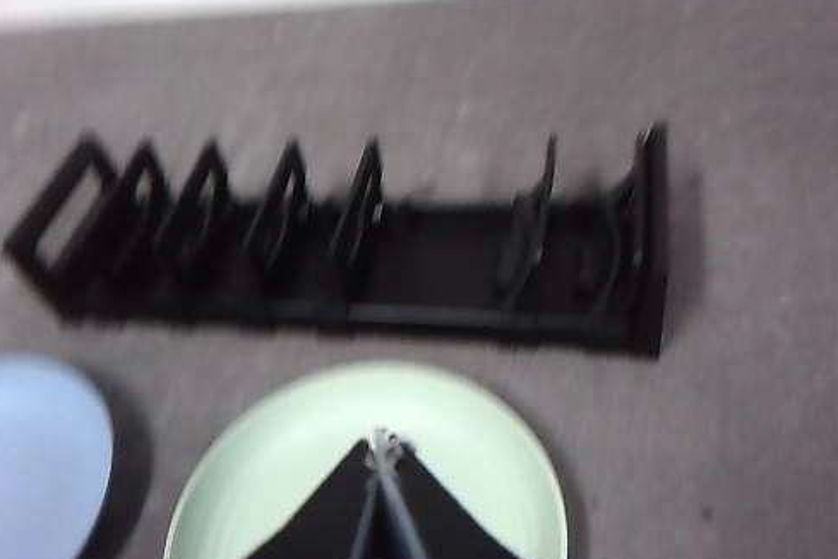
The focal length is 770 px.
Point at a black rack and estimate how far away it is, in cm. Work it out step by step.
Position in the image: (535, 268)
Edge pixels: (7, 240), (665, 240)
Size in pixels = 665 - 7 = 658 px
Actual size ≈ 40.1 cm
Depth = focal length * actual size / size in pixels = 770 * 40.1 / 658 = 46.9 cm
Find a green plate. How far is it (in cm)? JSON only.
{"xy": [273, 456], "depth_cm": 44.8}
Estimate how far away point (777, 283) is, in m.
0.46
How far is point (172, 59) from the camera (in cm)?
76.4
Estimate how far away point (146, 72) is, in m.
0.76
